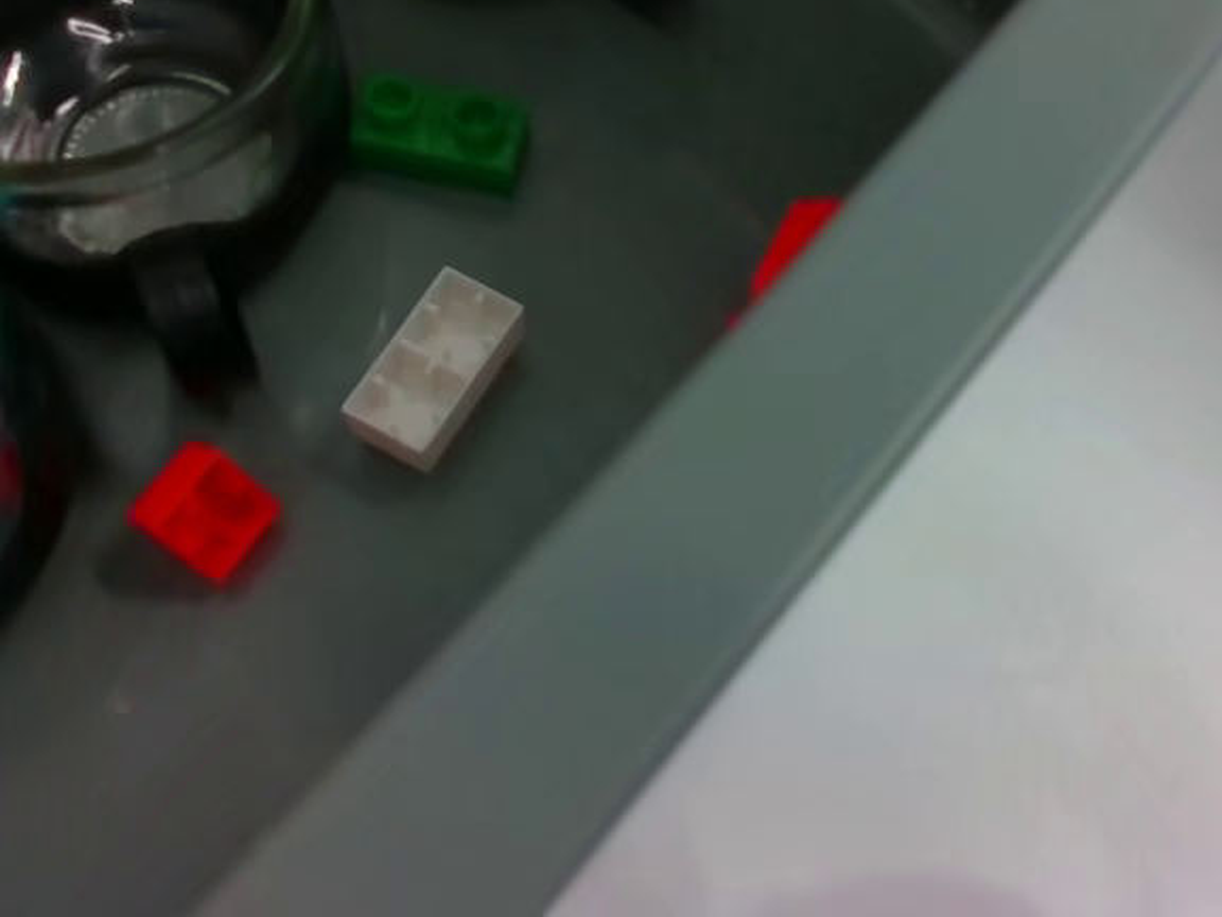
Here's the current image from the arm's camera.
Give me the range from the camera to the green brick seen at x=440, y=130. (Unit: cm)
~24.1 centimetres

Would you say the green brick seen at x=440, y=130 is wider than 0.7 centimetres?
yes

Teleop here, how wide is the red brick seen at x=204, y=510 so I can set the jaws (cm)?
~1.9 centimetres

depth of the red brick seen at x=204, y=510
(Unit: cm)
~20.4 centimetres

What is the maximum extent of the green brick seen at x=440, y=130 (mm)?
~32 millimetres

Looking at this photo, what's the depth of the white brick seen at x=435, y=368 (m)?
~0.218 metres

